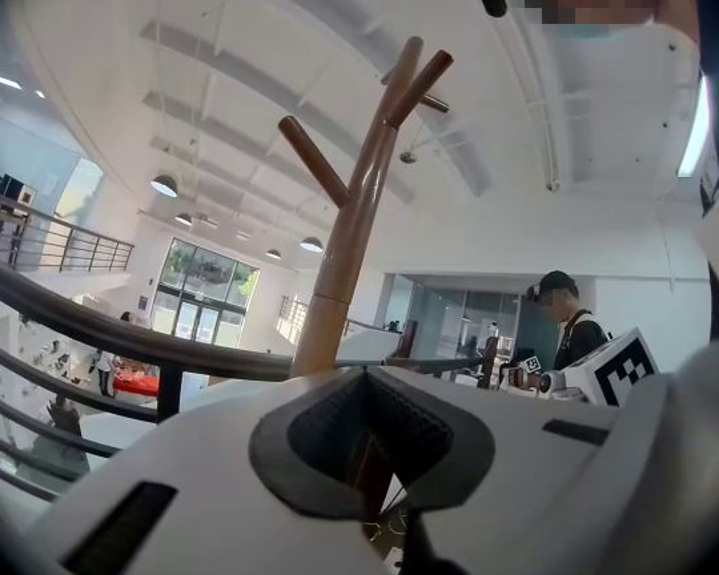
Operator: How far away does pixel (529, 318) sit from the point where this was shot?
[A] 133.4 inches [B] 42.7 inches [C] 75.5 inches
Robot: A
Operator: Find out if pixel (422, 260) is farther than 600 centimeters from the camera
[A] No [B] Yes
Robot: A
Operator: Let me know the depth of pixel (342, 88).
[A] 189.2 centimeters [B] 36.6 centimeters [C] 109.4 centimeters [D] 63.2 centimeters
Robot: A
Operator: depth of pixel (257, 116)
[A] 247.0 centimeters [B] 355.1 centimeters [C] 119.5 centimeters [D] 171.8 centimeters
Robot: A
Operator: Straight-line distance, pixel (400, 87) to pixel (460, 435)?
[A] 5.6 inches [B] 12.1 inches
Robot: B
